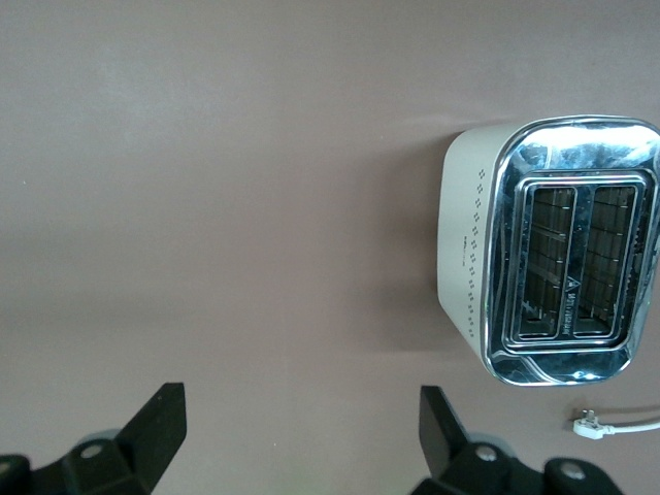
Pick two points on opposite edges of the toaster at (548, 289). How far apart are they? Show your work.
Physical size ≈ 24.1 cm
Edges: (548, 119), (548, 385)
Size in the image = 385 - 119 = 266 px
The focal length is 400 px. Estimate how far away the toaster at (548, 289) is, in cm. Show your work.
Distance = focal length * physical size / size in the image = 400 * 24.1 / 266 = 36.2 cm
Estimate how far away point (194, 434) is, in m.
0.590
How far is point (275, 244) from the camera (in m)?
0.522
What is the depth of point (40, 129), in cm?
48.2
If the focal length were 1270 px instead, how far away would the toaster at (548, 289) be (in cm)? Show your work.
Distance = focal length * physical size / size in the image = 1270 * 24.1 / 266 = 115.1 cm
